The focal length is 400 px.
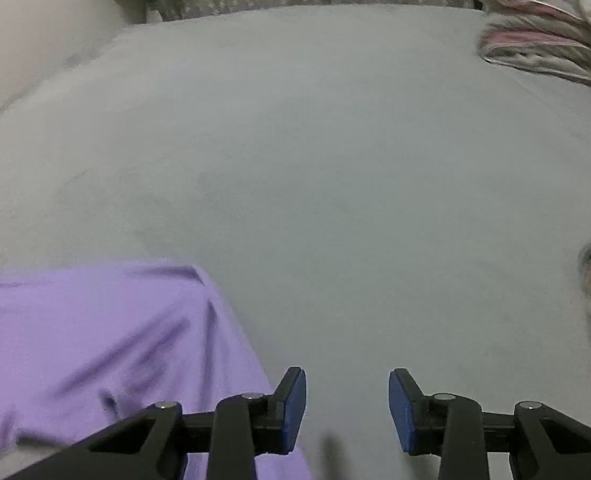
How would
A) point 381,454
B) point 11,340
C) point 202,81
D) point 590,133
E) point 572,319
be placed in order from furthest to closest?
1. point 202,81
2. point 590,133
3. point 11,340
4. point 572,319
5. point 381,454

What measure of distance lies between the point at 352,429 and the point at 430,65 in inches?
22.44

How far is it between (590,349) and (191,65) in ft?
2.580

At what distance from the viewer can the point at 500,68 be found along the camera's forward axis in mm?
550

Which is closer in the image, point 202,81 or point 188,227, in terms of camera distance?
point 188,227

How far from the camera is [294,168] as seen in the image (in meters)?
0.363

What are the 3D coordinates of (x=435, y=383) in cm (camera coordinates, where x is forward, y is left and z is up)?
(19.0, -7.3, -7.5)

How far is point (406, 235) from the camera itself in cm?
27.6

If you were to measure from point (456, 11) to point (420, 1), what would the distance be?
1.077 meters

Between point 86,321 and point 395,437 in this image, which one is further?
point 86,321

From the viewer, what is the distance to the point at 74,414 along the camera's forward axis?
19.5cm

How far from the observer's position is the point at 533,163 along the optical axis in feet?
1.082

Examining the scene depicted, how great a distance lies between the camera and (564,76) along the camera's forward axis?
51.9 cm

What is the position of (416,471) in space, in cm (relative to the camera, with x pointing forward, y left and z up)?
(15.6, -5.5, -10.8)

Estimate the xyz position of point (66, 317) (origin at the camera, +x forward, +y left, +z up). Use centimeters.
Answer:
(26.5, 17.8, -5.3)

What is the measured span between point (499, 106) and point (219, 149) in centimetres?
34.1

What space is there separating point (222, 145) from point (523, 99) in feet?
1.283

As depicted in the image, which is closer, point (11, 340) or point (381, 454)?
point (381, 454)

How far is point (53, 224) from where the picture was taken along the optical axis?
1.208 feet

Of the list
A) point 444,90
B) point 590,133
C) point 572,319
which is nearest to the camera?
point 572,319

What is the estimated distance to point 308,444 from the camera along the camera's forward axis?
176 millimetres

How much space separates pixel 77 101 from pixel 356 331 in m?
0.802

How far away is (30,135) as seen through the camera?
2.106 feet
